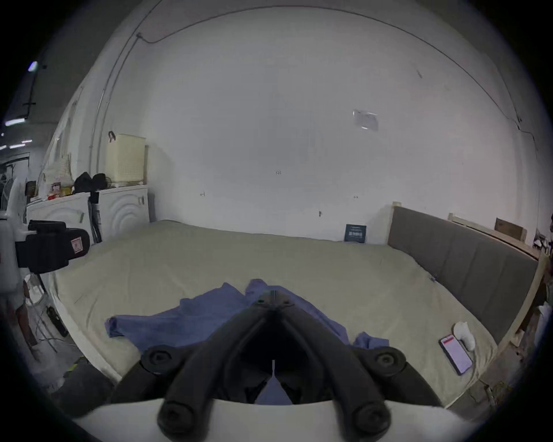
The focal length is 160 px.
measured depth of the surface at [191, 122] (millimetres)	1164
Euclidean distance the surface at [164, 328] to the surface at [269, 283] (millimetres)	396
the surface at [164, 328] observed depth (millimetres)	291
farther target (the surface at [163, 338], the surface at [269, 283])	surface at [269, 283]
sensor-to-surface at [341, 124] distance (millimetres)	1038
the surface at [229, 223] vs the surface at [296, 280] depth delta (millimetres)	690
